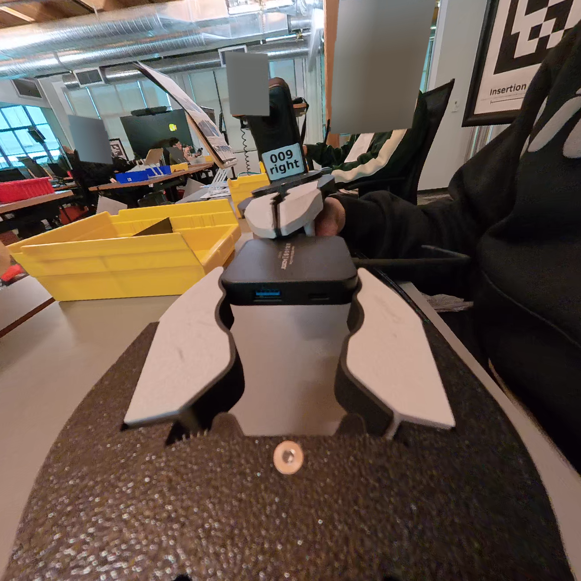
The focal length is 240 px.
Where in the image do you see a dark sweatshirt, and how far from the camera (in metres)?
[518,251], 0.233 metres

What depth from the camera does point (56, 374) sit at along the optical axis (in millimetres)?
268

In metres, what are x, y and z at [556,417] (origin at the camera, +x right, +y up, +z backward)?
(0.193, -0.092, -0.177)

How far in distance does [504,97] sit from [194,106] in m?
1.18

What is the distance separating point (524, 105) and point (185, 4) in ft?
20.37

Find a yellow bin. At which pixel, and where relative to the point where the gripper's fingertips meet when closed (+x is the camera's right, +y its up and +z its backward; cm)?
(119, 254), offset (-24.2, 4.0, -20.2)

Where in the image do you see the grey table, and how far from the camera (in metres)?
(78,339), 0.318 metres

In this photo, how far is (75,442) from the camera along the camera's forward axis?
0.06 m

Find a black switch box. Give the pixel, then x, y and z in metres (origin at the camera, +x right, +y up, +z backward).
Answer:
(289, 267), at (0.000, 0.011, -0.114)

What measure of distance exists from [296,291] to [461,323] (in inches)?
12.48

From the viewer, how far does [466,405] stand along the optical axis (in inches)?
2.46

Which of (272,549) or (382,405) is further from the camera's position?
(382,405)

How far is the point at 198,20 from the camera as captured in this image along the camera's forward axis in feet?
13.55

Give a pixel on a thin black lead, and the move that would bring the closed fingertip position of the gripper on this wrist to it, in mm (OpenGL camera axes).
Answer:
(408,260), offset (164, 30, -193)

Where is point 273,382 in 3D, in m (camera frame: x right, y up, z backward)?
(-0.016, -0.086, -0.228)

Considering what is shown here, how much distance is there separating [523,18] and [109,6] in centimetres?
685.3

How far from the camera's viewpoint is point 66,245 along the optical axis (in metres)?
0.34

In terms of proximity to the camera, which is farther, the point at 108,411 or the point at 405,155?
the point at 405,155

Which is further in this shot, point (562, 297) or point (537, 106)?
point (537, 106)

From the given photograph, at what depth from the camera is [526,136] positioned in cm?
25.5

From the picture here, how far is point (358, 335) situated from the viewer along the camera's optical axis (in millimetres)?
83

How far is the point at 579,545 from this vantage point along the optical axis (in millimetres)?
123
